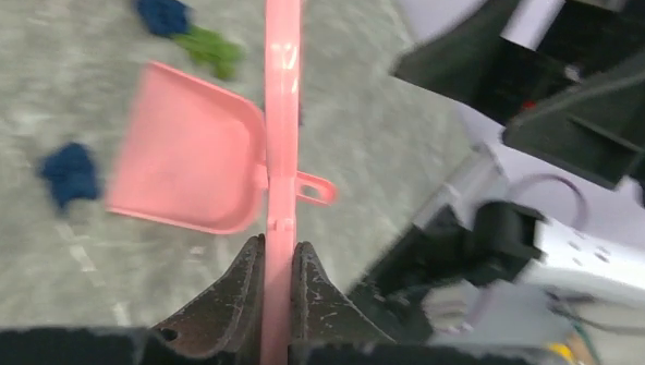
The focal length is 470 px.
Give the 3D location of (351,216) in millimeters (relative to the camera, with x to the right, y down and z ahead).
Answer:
(34, 40, 556)

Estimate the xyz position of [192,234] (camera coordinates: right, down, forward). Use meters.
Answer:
(-0.116, 0.047, 0.415)

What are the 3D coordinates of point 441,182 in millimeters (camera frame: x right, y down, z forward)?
(175, 0, 701)

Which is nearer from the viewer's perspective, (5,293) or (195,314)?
(195,314)

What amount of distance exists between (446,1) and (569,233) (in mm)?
409

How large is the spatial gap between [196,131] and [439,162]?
0.399 m

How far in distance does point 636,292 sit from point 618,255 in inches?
1.61

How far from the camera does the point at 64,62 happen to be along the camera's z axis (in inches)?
14.78

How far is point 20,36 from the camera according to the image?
35.7cm

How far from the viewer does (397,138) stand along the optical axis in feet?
2.142

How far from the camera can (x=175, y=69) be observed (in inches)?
17.52

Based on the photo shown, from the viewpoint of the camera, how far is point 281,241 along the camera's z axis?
135 millimetres

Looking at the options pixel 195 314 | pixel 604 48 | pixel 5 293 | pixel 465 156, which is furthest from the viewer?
pixel 465 156

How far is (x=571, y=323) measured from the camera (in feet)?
2.843

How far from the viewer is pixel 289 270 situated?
0.113 metres

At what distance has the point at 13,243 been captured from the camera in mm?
320

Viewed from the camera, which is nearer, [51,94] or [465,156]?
[51,94]

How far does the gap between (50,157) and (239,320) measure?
12.78 inches

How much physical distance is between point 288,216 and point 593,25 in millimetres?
255

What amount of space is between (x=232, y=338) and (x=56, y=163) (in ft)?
1.076

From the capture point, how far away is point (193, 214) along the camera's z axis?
0.419 metres

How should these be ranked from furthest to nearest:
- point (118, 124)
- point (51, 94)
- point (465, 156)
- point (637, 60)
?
point (465, 156) > point (118, 124) > point (51, 94) > point (637, 60)
